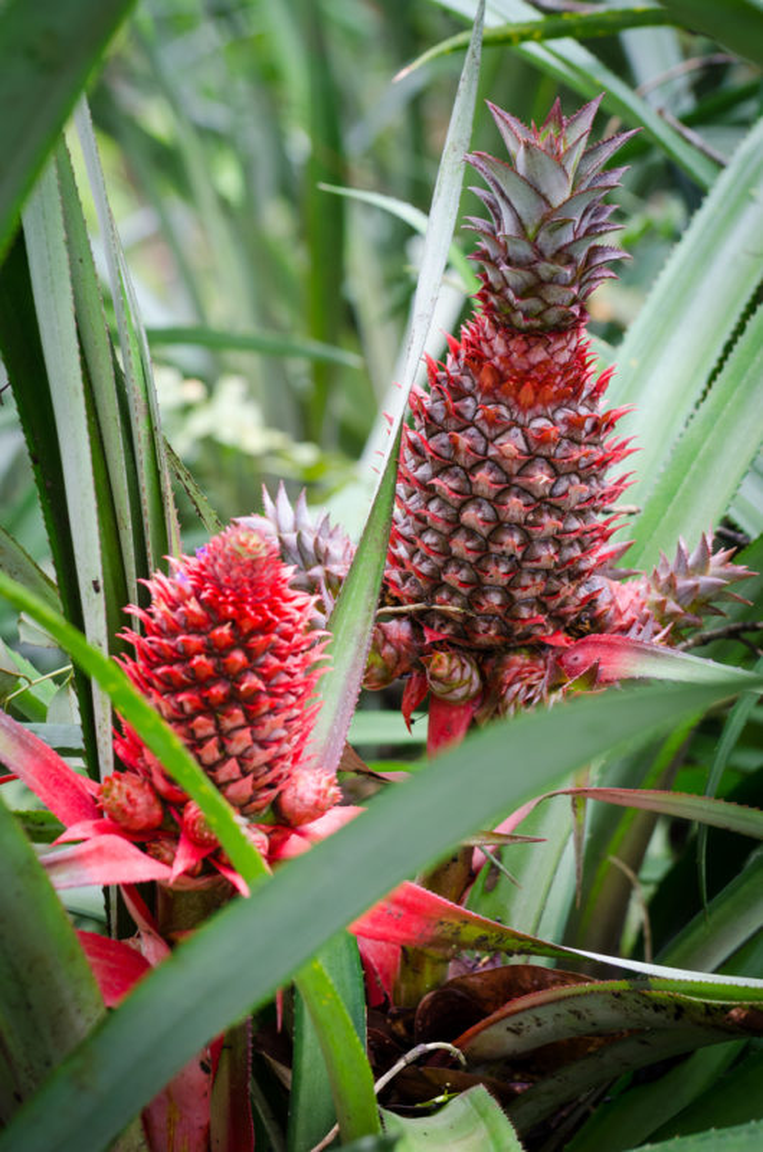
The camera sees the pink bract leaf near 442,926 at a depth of 440 mm.
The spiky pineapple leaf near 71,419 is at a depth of 483 mm.
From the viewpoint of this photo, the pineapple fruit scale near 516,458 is 499 mm away.
